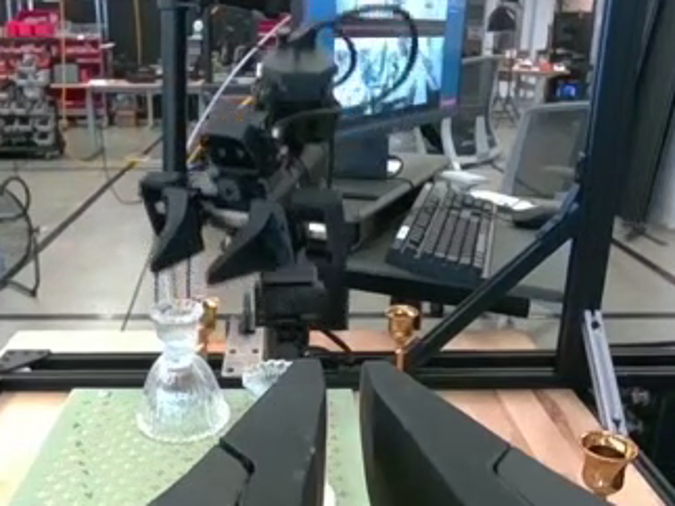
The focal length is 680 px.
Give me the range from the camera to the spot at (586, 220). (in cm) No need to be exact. Approx. 75 centimetres
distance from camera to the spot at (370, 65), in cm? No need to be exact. Approx. 108 centimetres
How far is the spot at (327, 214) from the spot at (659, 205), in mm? Approx. 3060 millimetres
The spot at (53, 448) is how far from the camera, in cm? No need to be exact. Approx. 62 centimetres
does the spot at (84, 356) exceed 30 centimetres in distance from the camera Yes
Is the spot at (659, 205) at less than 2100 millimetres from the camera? No
